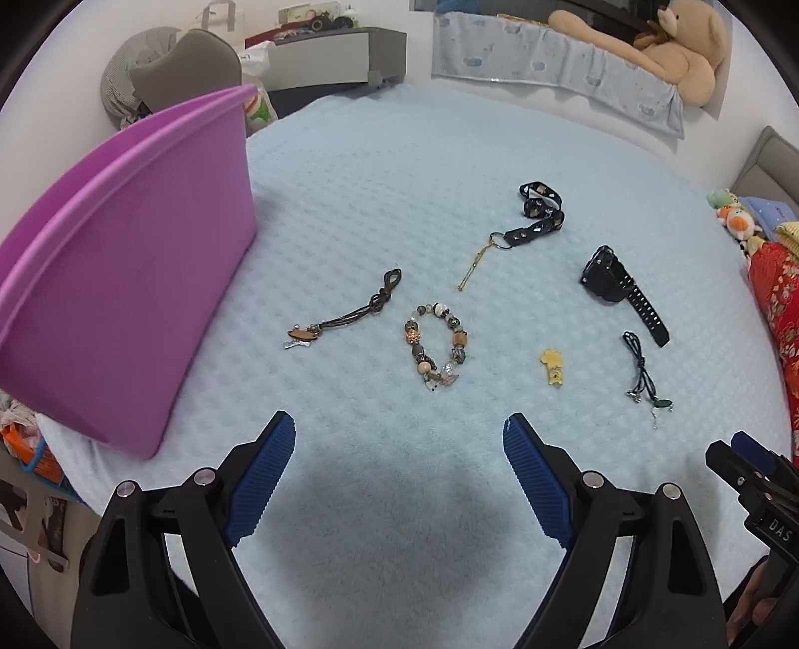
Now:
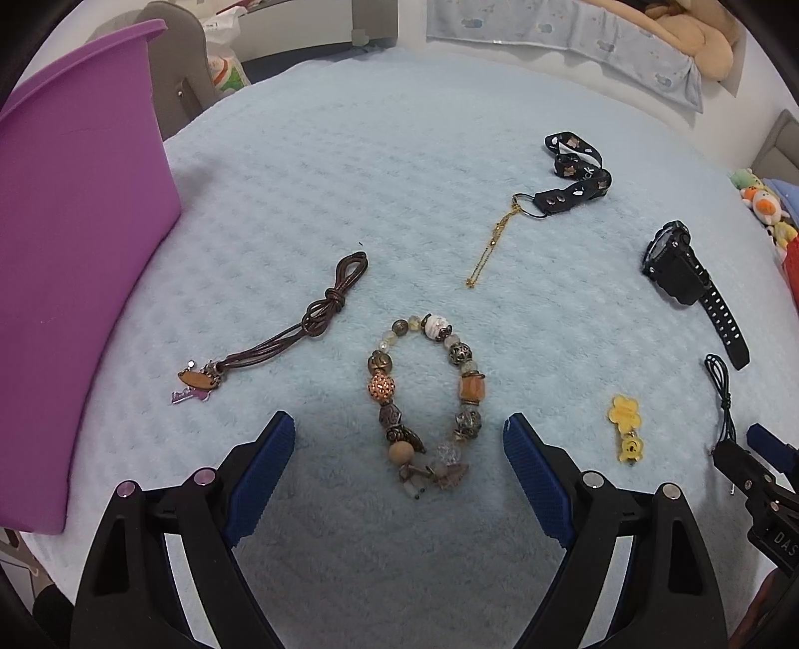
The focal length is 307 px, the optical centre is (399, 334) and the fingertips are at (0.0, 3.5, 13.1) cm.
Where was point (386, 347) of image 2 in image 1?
[414, 319]
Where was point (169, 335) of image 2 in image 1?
[274, 311]
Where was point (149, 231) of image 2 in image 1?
[237, 245]
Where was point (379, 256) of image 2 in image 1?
[408, 271]
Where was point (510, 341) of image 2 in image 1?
[481, 317]
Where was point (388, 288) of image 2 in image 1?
[414, 289]
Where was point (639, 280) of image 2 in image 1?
[575, 287]
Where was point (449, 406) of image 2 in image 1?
[448, 347]
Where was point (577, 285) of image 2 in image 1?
[526, 289]
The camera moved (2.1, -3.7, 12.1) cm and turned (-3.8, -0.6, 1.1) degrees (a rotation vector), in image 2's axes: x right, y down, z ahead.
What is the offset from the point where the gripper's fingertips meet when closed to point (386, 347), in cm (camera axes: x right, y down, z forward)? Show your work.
Match in image 1: (414, 319)
Lens distortion: small
Without the rotation = (414, 319) rotated by (3.8, 0.6, -1.1) degrees = (417, 298)
Disparity in y = 298 - 347 = -49 px
Pixels from centre = 298 - 334 = -36 px
Depth = (focal length · move down - pixels from centre · move ahead) / disparity = (307 · (-3.7) - (-36) · 12.1) / (-49) = (-1135.9 - (-435.6)) / (-49) = -700.3 / (-49) = 14.3 cm
Right of the camera = (x - centre x) · depth / focal length = (386 - 399) · 14.3 / 307 = -0.6 cm
Down from the camera = (y - centre y) · depth / focal length = (347 - 334) · 14.3 / 307 = 0.6 cm
Offset = (right, down, depth) - fingertips = (-0.6, 0.6, 14.3) - (0.0, 3.5, 13.1) = (-0.6, -2.9, 1.2) cm
Is that point where the fingertips would close? no
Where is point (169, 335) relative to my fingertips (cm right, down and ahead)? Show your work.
Match in image 1: (274, 311)
Lens distortion: too large to triangulate
Depth ≈ 14.2 cm
Right of the camera ≈ -13.4 cm
Down from the camera ≈ 0.1 cm
Offset = (right, down, depth) - fingertips = (-13.4, 0.1, 14.2) - (0.0, 3.5, 13.1) = (-13.4, -3.4, 1.1) cm
Is that point where the fingertips would close? no
